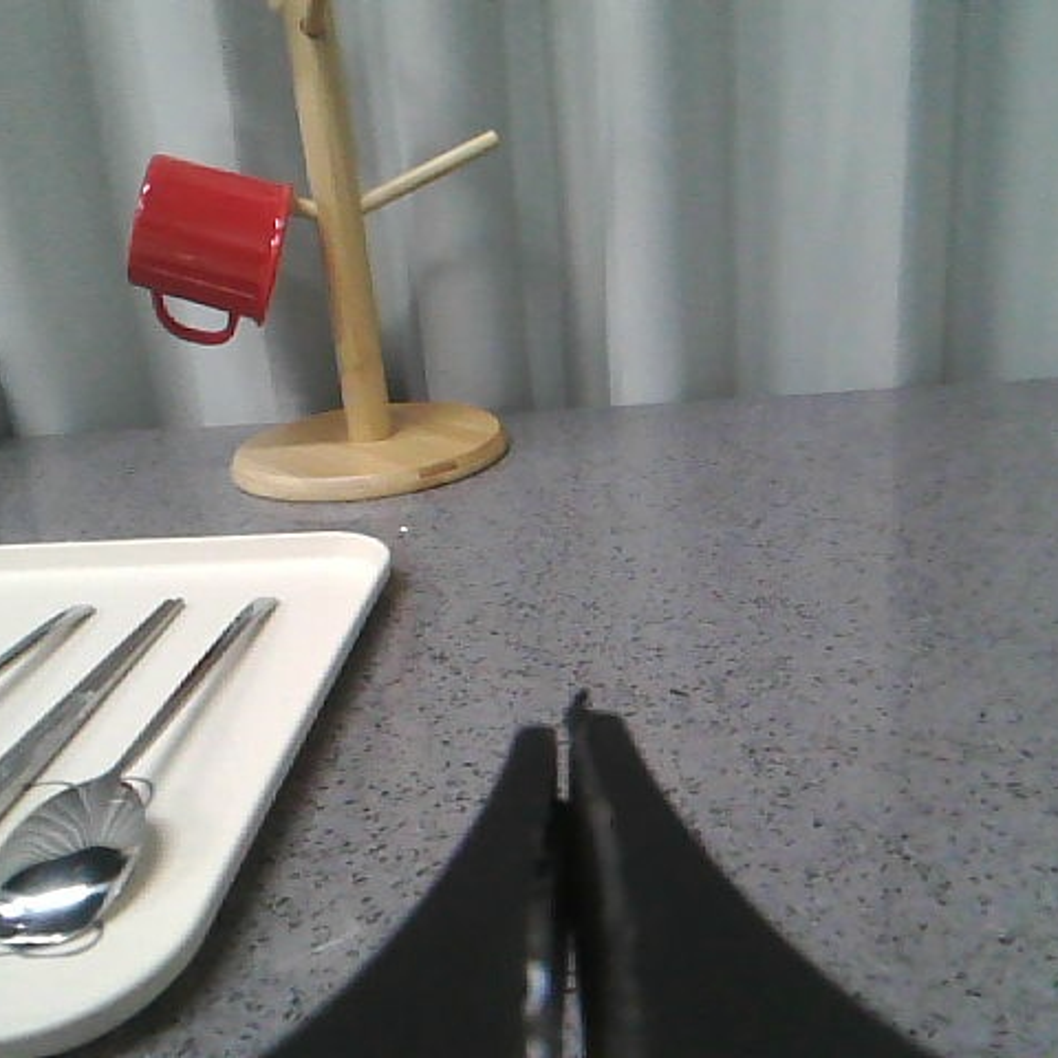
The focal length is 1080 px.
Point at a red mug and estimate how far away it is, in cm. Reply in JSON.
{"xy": [208, 225], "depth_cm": 50.9}
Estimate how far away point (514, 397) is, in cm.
68.2
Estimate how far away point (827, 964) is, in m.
0.233
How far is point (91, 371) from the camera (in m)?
0.703
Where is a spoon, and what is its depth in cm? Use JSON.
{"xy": [65, 860], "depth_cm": 27.0}
